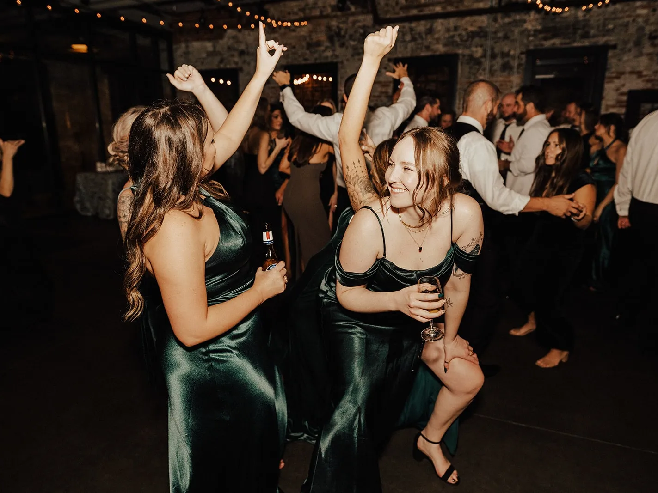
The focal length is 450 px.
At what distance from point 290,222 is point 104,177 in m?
4.20

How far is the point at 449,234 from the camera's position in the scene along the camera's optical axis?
1514 millimetres

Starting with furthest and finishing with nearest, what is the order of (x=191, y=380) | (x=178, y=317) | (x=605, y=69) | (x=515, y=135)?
(x=605, y=69)
(x=515, y=135)
(x=191, y=380)
(x=178, y=317)

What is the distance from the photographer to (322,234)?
12.2ft

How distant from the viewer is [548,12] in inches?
268

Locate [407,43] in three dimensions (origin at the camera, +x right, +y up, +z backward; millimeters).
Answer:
(1341, 3471, -7644)

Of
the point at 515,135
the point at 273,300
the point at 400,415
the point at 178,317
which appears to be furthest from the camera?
the point at 515,135

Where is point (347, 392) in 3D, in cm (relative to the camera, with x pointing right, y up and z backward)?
(6, -51, -154)

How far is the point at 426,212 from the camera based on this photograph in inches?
55.7

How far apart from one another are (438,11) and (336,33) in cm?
182

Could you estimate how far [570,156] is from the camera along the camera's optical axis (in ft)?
8.56

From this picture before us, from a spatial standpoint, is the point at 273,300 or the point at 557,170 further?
the point at 273,300

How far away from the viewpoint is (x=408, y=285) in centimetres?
147

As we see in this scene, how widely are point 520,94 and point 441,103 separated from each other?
9.20 ft

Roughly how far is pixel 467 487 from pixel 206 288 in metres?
1.41

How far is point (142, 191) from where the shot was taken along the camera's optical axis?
3.82ft

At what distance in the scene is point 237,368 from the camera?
1.38 metres

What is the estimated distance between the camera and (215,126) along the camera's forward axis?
184 cm

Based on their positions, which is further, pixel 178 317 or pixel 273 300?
pixel 273 300

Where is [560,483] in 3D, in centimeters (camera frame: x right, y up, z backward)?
(96, -99, -187)

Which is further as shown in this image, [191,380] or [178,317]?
[191,380]

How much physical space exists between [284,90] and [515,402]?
2585 millimetres

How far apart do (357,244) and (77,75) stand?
883cm
